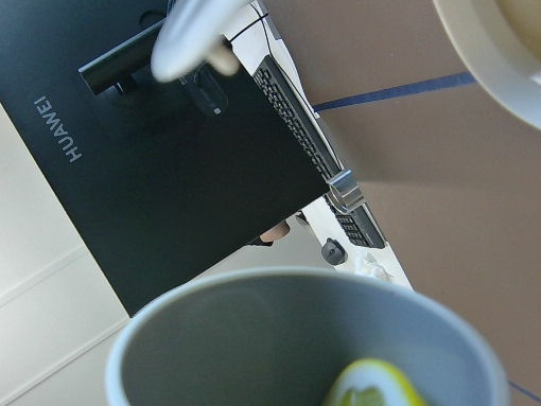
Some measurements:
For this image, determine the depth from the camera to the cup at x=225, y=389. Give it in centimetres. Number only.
14
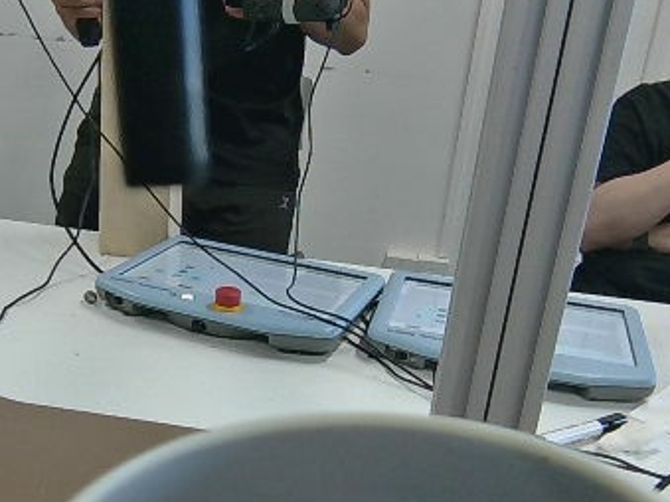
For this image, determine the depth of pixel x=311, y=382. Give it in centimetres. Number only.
92
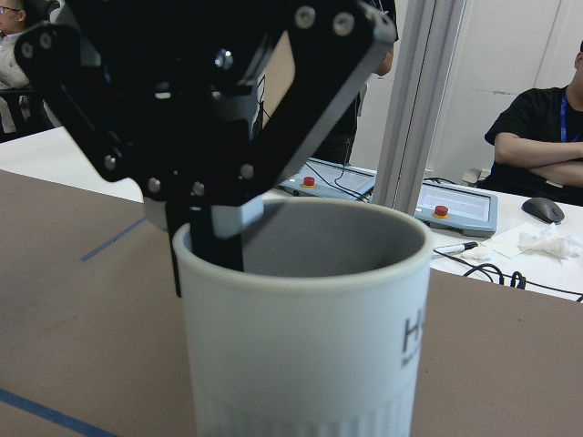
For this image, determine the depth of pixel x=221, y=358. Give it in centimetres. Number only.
12
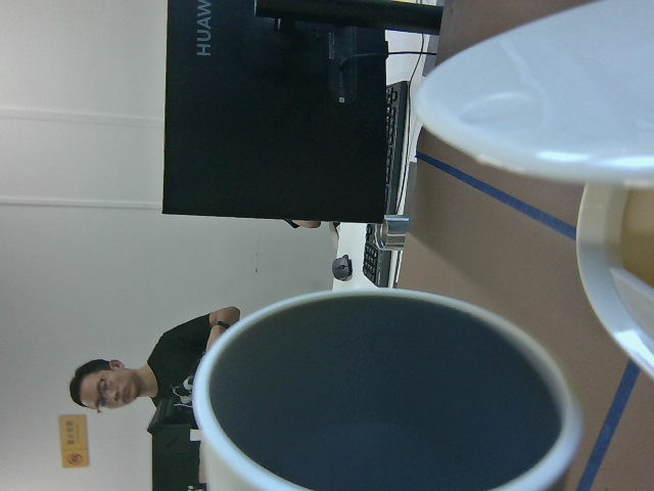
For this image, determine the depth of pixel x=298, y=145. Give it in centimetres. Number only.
67
